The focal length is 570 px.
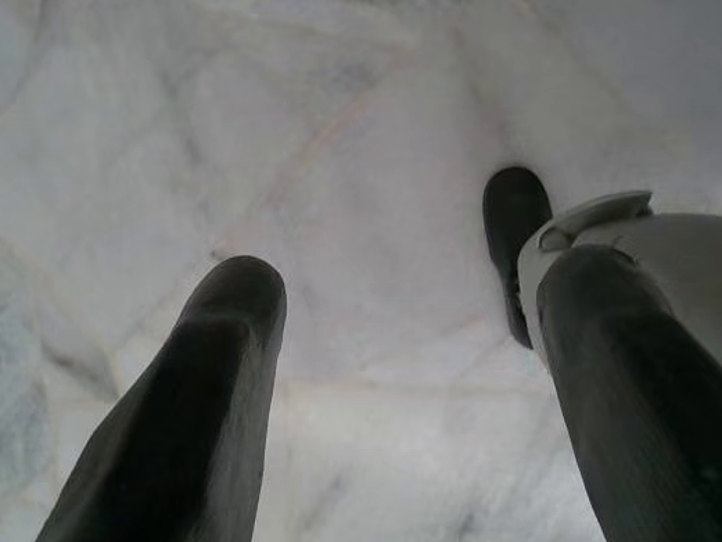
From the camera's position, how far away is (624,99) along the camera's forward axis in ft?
1.85

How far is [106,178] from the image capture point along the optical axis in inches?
25.71

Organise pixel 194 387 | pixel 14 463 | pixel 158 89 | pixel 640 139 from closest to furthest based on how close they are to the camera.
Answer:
pixel 194 387, pixel 640 139, pixel 158 89, pixel 14 463

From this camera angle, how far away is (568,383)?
0.297 ft

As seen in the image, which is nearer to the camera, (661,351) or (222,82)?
(661,351)

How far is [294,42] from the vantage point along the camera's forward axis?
0.61m

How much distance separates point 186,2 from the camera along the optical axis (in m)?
0.62

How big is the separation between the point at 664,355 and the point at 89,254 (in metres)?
0.69

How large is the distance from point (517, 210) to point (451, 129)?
0.11 m

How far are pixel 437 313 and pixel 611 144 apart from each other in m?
0.25

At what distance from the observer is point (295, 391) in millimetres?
650

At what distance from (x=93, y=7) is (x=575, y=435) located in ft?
2.36

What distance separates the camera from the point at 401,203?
607 millimetres

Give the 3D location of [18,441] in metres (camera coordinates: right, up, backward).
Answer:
(-0.421, -0.210, -0.706)

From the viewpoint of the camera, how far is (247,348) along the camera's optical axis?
0.08 metres

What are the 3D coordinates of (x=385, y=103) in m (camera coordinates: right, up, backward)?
(0.027, 0.179, -0.599)

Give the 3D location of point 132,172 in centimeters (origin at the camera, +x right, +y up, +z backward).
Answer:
(-26.0, 11.2, -64.7)

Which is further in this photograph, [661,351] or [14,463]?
[14,463]

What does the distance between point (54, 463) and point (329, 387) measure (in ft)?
1.18

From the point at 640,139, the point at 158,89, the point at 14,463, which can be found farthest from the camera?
the point at 14,463

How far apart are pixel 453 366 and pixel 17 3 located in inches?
25.48

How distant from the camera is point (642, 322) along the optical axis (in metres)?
0.07

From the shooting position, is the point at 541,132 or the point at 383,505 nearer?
the point at 541,132
